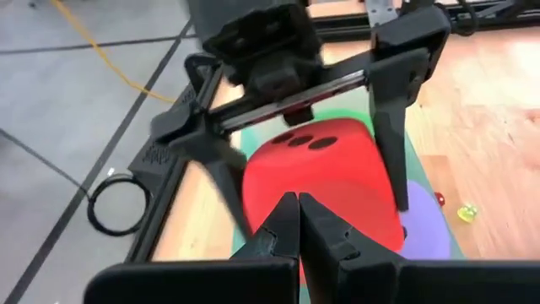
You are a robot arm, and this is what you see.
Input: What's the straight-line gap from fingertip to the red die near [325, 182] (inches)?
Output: roughly 1.3 in
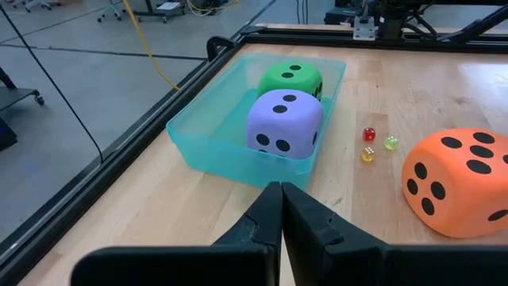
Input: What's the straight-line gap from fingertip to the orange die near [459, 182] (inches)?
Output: roughly 7.6 in
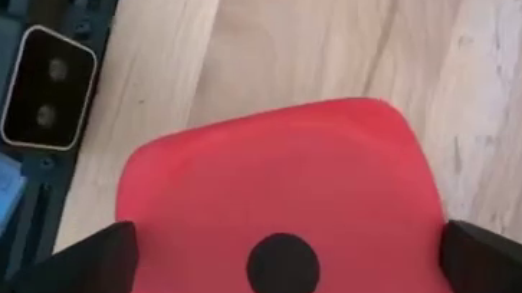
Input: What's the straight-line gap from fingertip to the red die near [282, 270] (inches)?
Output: roughly 0.3 in
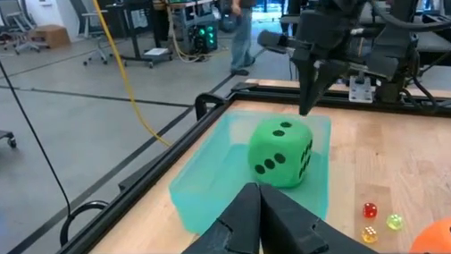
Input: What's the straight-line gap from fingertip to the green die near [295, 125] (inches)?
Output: roughly 12.7 in
